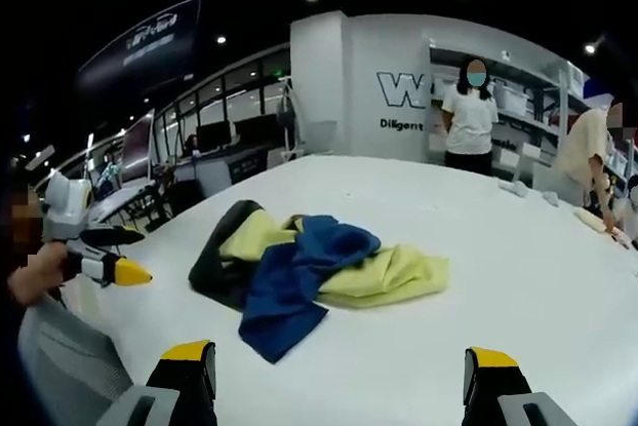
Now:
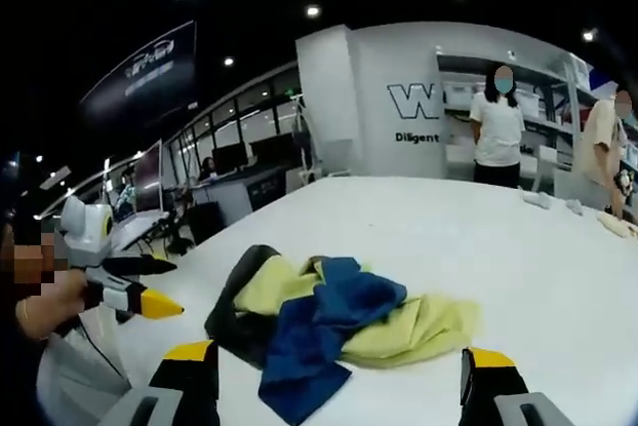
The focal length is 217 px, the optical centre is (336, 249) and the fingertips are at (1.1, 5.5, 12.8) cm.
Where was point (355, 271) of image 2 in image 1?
[333, 223]
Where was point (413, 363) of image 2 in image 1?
[387, 305]
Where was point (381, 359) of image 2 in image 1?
[355, 298]
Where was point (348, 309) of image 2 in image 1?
[324, 254]
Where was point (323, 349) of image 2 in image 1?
[301, 288]
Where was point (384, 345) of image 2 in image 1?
[358, 285]
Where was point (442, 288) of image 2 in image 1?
[414, 243]
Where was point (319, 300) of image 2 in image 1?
[299, 245]
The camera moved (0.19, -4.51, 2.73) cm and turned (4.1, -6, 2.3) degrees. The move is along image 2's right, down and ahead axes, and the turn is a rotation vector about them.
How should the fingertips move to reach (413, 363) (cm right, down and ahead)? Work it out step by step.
In image 1: (387, 305)
Lens distortion: too large to triangulate
Estimated depth ~ 20.6 cm
Right of the camera ~ 8.6 cm
Down from the camera ~ 12.8 cm
From the fingertips = (right, down, depth) - fingertips = (8.6, 12.8, 20.6) - (1.1, 5.5, 12.8) = (7.5, 7.3, 7.8) cm
Between the fingers? no
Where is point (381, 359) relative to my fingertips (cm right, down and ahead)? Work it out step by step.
In image 1: (355, 298)
Lens distortion: too large to triangulate
Estimated depth ~ 21.2 cm
Right of the camera ~ 4.9 cm
Down from the camera ~ 12.1 cm
From the fingertips = (right, down, depth) - fingertips = (4.9, 12.1, 21.2) - (1.1, 5.5, 12.8) = (3.8, 6.6, 8.4) cm
Between the fingers? no
